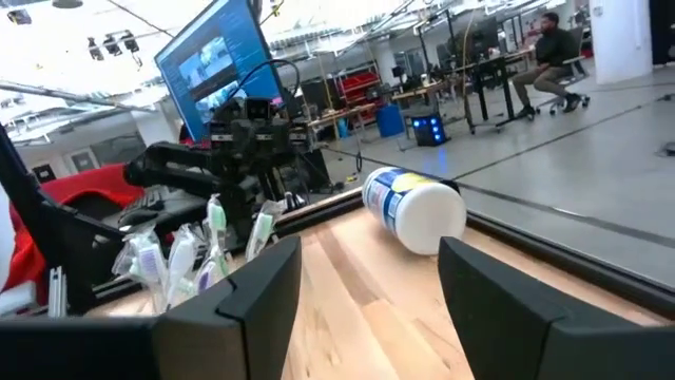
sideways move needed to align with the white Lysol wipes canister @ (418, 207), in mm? right: 102 millimeters
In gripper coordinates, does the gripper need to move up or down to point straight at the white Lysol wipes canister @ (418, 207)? down
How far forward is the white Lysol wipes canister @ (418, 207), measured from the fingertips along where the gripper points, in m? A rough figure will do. 0.35 meters
